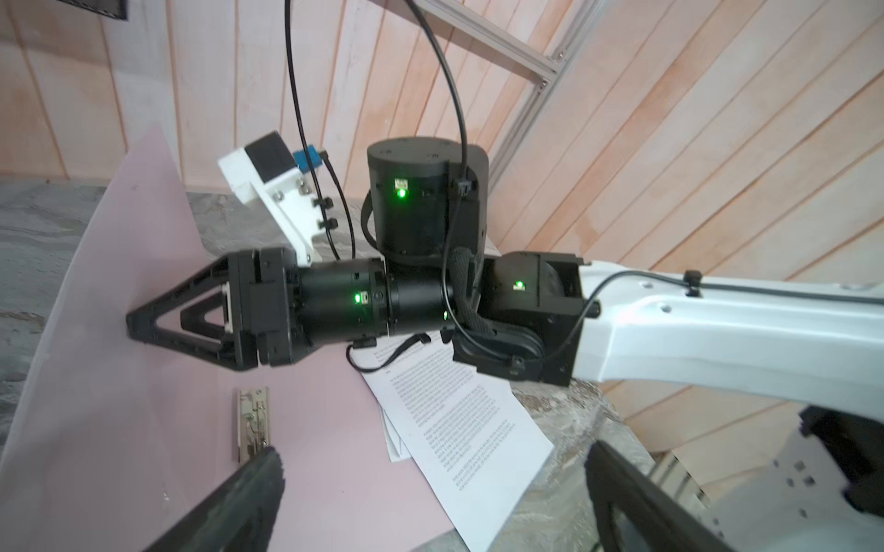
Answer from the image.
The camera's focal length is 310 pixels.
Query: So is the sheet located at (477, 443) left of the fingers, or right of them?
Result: Right
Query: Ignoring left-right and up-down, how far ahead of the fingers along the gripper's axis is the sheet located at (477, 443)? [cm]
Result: Approximately 24.7 centimeters
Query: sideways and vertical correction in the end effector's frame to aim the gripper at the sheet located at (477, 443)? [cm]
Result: Right by 6.9 centimeters; down by 31.1 centimeters
